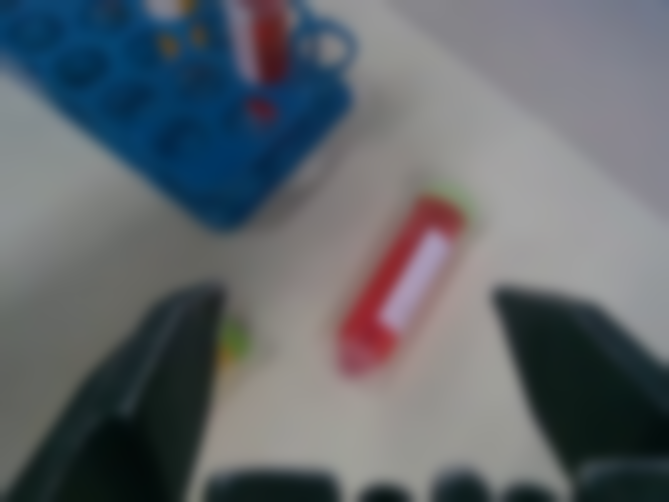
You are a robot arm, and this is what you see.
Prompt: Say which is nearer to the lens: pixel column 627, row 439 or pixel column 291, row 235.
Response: Pixel column 627, row 439

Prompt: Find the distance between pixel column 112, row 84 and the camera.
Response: 21.7cm

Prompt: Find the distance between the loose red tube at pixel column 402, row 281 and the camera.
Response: 22.1cm

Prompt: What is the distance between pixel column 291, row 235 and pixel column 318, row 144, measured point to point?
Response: 6.6cm

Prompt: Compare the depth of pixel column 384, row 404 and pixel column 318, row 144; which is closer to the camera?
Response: Pixel column 384, row 404

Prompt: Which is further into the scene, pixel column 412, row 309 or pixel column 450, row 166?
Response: Pixel column 450, row 166

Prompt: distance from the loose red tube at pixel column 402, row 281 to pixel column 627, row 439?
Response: 16.0cm

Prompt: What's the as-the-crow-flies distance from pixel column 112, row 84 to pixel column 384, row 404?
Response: 22.2cm

